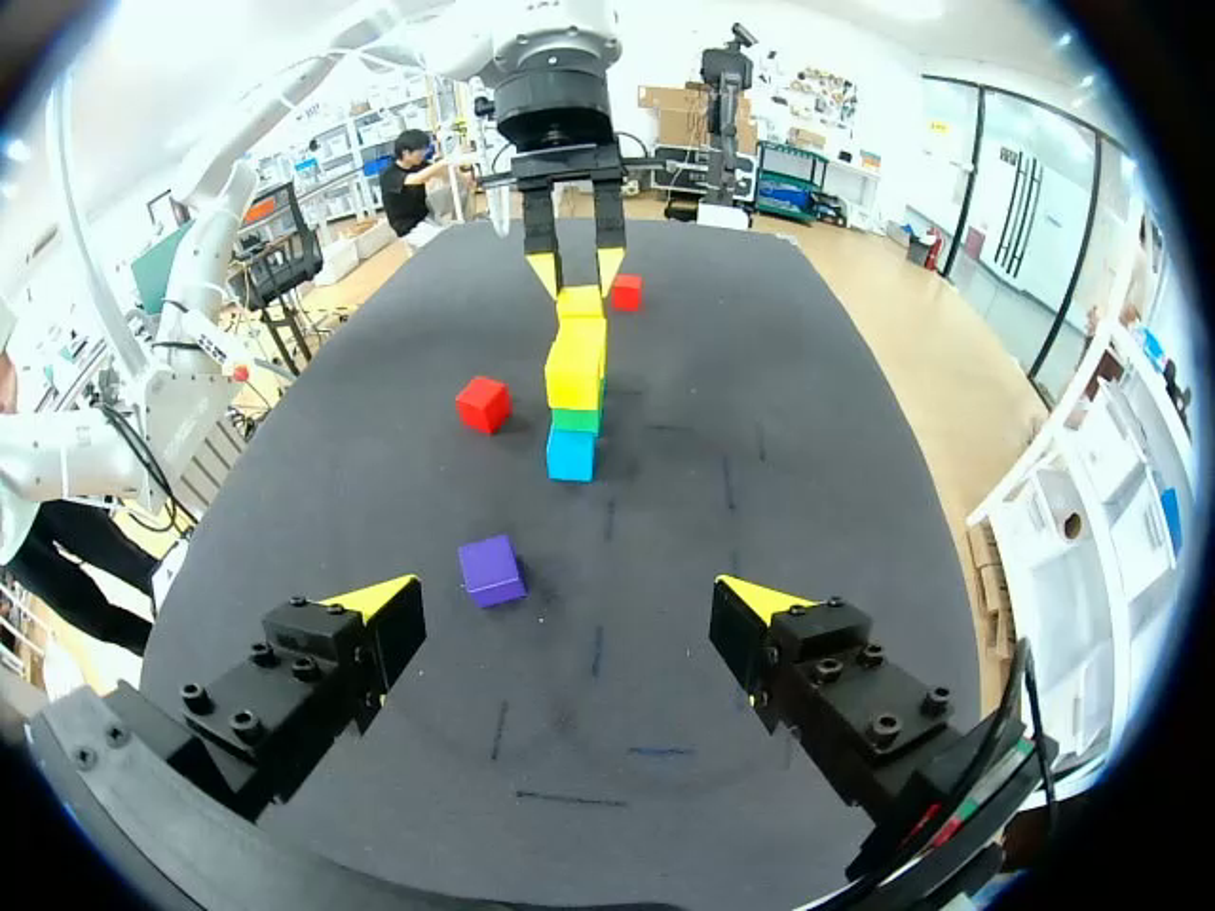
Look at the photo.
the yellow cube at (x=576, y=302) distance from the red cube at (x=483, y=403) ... 10.3 centimeters
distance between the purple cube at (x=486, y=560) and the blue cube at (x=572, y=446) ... 9.5 centimeters
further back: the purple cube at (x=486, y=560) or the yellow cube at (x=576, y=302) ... The yellow cube
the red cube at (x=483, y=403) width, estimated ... 4.1 centimeters
